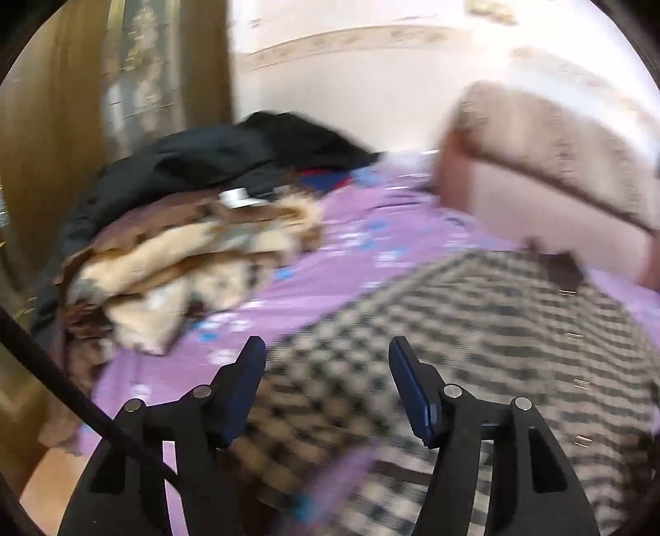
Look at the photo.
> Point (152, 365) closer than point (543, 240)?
yes
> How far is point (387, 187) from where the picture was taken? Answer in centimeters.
Point (387, 187) sits about 59.5 centimetres away.
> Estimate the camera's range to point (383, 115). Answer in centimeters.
Its depth is about 74.4 centimetres.
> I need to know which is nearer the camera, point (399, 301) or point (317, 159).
Point (399, 301) is closer to the camera.
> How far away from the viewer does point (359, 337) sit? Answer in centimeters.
28.5 centimetres.
